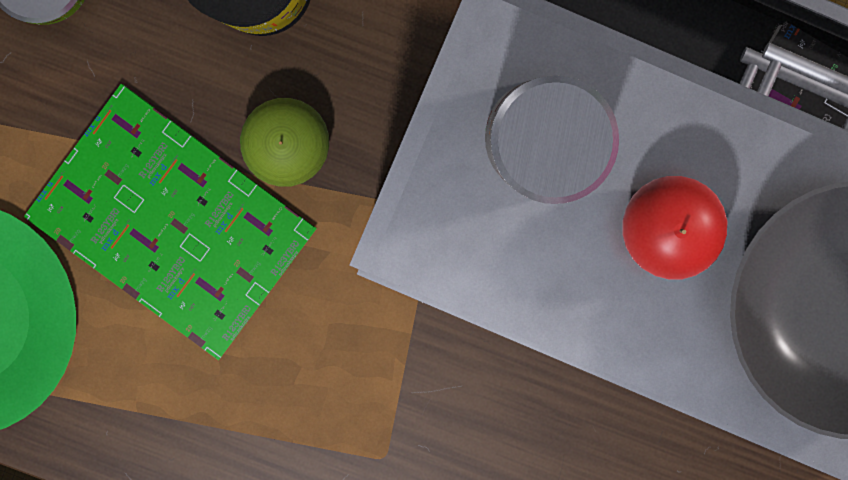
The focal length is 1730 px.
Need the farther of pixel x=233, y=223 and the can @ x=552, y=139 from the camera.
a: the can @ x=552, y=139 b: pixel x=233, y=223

b

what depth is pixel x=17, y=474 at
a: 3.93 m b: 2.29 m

b

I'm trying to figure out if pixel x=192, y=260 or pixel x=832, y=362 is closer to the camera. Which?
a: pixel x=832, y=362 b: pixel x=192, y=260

a

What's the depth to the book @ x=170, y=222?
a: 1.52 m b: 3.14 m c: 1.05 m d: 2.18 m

a

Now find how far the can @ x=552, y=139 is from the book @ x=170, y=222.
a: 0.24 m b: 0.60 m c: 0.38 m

b

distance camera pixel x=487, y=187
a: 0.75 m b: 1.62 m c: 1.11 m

c

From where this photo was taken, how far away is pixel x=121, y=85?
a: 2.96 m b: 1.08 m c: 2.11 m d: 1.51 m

d

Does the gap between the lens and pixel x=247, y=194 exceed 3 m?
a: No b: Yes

a

